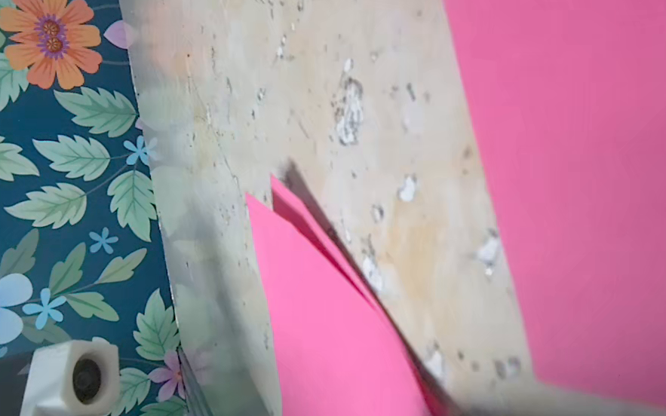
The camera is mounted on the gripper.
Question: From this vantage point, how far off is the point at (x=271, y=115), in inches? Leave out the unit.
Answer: 6.4

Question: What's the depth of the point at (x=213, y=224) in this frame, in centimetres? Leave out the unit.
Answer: 27.0

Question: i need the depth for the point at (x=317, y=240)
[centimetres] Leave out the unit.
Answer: 12.4

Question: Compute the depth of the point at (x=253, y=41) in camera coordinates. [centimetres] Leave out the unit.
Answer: 16.9

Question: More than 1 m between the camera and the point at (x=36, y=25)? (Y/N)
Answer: N

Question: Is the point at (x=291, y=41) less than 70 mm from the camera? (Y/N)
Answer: N

